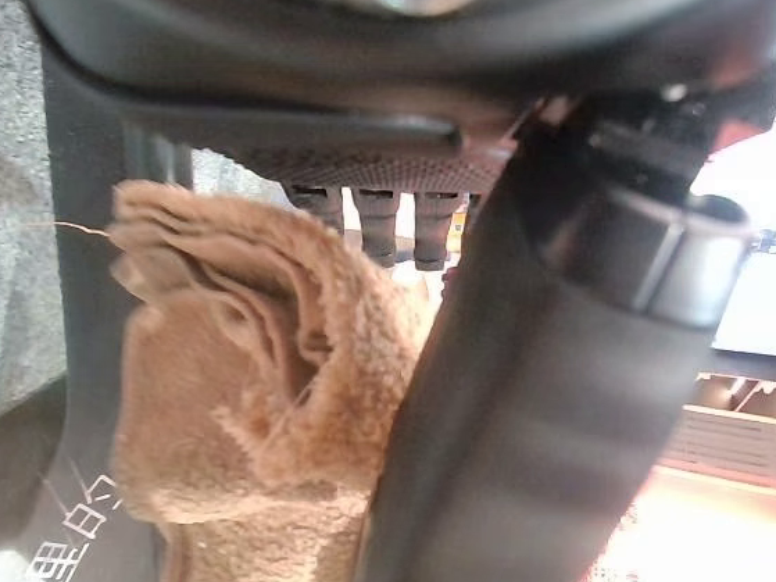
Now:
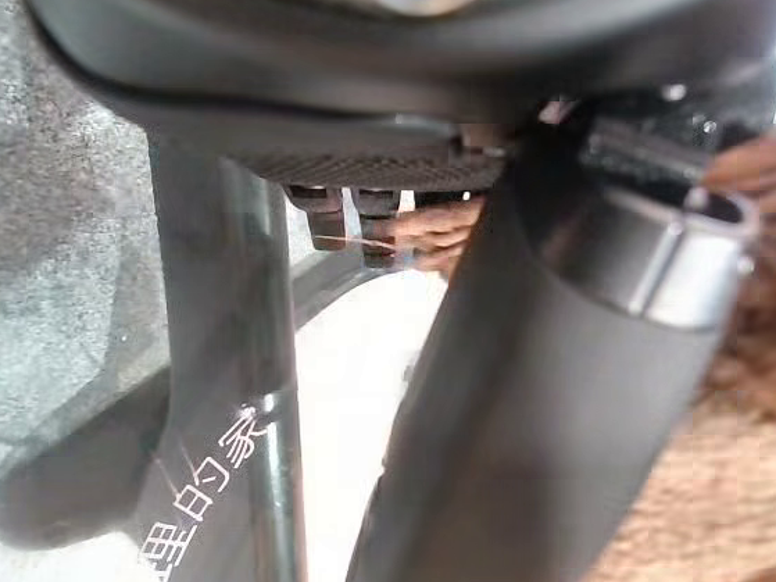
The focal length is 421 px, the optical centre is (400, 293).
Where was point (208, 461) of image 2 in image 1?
[102, 479]
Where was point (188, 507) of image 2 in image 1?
[79, 526]
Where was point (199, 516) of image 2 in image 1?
[91, 533]
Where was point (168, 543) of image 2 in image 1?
[58, 562]
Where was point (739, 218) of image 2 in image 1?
on the gripper
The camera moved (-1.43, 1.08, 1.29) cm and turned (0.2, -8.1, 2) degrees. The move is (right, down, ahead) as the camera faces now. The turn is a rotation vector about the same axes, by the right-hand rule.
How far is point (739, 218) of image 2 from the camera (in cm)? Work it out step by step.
Match in image 1: it moves with the camera, so can't triangulate
Depth by eye ≈ 5.5 cm
